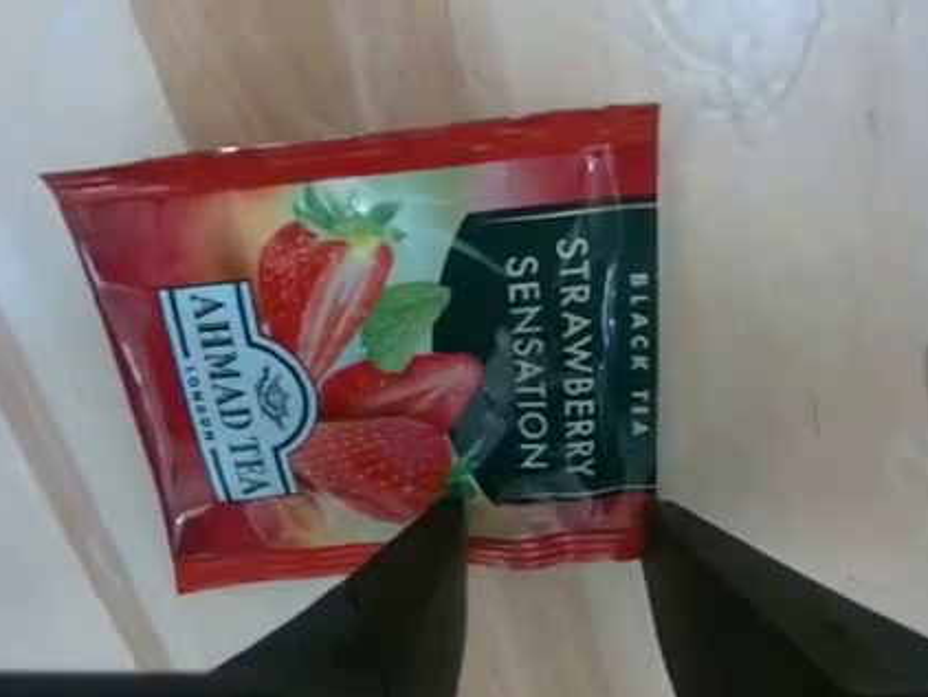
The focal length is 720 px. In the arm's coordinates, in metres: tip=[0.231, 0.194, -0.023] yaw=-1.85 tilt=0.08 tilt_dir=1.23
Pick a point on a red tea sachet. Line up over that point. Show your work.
Red tea sachet: at (377, 361)
Going straight down, the gripper lands at: (558, 522)
Offset right in the image ≈ -0.021 m
Offset up in the image ≈ 0.031 m
Image right, in the arm's axes = (cos(yaw), sin(yaw)) = (cos(-1.85), sin(-1.85)) = (-0.276, -0.961)
Image up, in the arm's axes = (-sin(yaw), cos(yaw)) = (0.961, -0.276)
Move = offset right * image right + offset up * image up = -0.021 * (-0.276, -0.961) + 0.031 * (0.961, -0.276) = (0.036, 0.012) m
Goal = tip + move = (0.231, 0.194) + (0.036, 0.012) = (0.267, 0.206) m
Length of the move = sqrt(0.036^2 + 0.012^2) = 0.038 m
Already lined up (within 0.02 m)? 0.038 >= 0.02, so no
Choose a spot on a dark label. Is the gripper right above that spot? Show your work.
Dark label: at (542, 385)
Going straight down, the gripper lands at: (558, 522)
Offset right in the image ≈ -0.003 m
Offset up in the image ≈ 0.028 m
Image right, in the arm's axes = (cos(yaw), sin(yaw)) = (cos(-1.85), sin(-1.85)) = (-0.276, -0.961)
Image up, in the arm's axes = (-sin(yaw), cos(yaw)) = (0.961, -0.276)
Move = offset right * image right + offset up * image up = -0.003 * (-0.276, -0.961) + 0.028 * (0.961, -0.276) = (0.028, -0.005) m
Goal = tip + move = (0.231, 0.194) + (0.028, -0.005) = (0.259, 0.189) m
Length of the move = sqrt(0.028^2 + (-0.005)^2) = 0.028 m
Lined up (within 0.02 m)? 0.028 >= 0.02, so no
